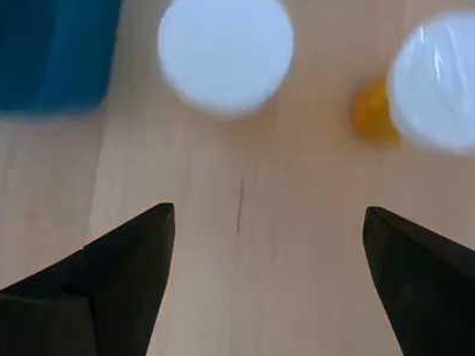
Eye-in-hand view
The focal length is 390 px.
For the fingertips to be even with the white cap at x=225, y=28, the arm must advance 35 millimeters.
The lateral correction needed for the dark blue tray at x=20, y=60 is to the left.
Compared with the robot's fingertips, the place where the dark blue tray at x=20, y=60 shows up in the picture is higher.
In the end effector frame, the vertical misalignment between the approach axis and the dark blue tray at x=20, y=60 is 36 millimeters up.
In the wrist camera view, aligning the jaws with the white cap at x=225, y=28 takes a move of 13 millimeters left and 52 millimeters up.
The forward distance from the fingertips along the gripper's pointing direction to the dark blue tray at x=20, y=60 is 102 millimeters.
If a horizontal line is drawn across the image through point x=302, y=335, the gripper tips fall above it.
